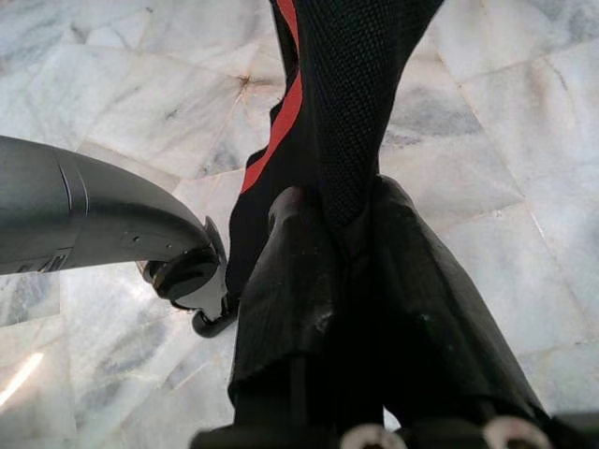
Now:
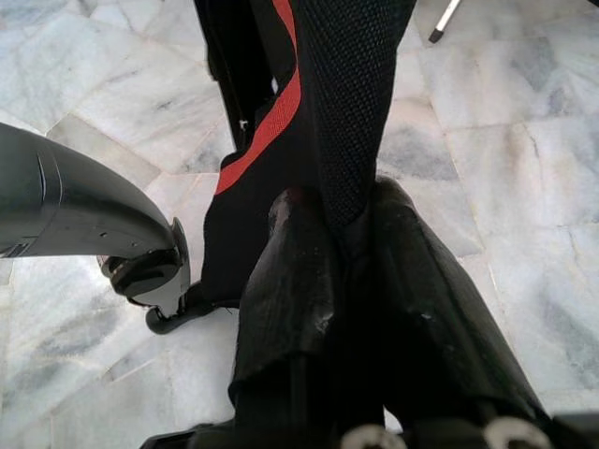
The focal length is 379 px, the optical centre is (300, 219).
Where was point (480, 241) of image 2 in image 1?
[517, 190]
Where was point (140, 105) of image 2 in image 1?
[149, 118]
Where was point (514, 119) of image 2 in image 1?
[532, 54]
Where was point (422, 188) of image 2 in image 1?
[446, 146]
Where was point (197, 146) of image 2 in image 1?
[211, 148]
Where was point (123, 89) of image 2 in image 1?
[129, 106]
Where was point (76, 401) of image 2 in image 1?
[142, 413]
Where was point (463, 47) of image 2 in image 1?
out of view
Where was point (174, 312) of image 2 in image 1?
[219, 315]
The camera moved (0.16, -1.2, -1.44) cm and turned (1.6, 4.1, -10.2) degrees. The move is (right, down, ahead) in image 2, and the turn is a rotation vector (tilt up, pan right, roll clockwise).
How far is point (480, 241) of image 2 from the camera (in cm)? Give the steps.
In image 1: (517, 190)
Lens distortion: small
With the camera's turn undone = (517, 190) rotated by (-1.6, -4.1, 10.2) degrees = (483, 237)
Disparity in y = 237 - 241 = -4 px, too small to triangulate
Depth ≈ 78.8 cm
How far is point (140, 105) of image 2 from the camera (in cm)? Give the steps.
In image 1: (149, 118)
Lens distortion: small
With the camera's turn undone = (149, 118) rotated by (-1.6, -4.1, 10.2) degrees = (138, 98)
Disparity in y = 98 - 105 = -7 px, too small to triangulate
Depth ≈ 96.0 cm
